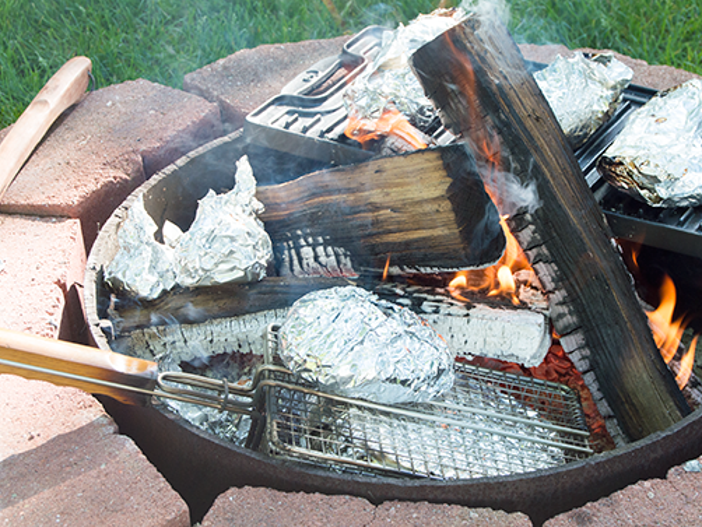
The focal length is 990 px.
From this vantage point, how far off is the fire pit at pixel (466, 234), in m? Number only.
0.809
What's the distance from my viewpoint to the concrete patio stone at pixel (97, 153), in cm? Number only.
101.9
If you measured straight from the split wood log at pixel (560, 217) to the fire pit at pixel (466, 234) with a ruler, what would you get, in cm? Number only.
8.2
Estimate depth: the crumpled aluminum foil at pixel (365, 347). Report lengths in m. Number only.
0.747
